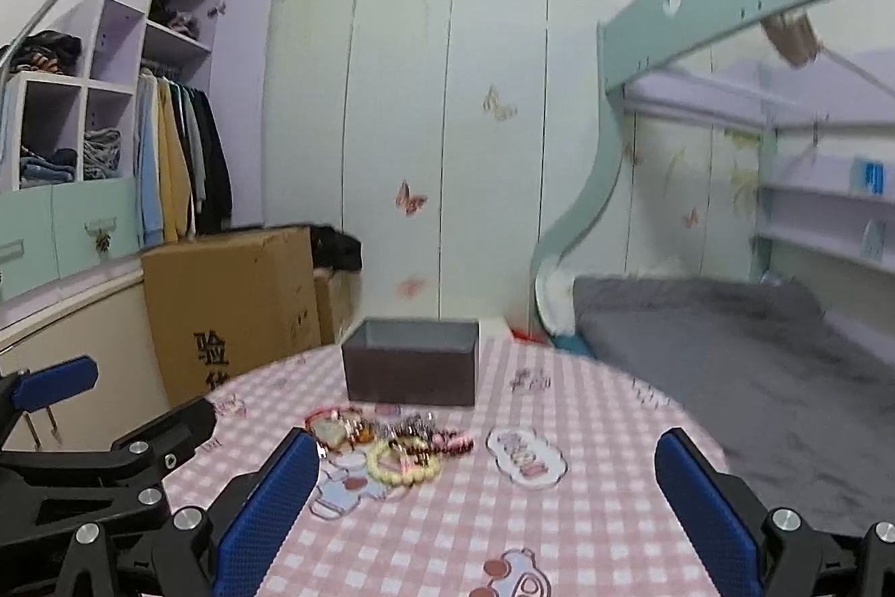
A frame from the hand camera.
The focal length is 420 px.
<question>Looking at the box seen at column 394, row 359, how wide is it? Give it in cm. Number only.</question>
<answer>14.1</answer>
<question>So how far away from us is the grey blanket seen at column 826, row 432 in this picture? Give it in cm. Number only.</question>
<answer>62.3</answer>
<question>camera to the box seen at column 394, row 359 distance pls
Give it in cm. Number only.</question>
<answer>42.0</answer>
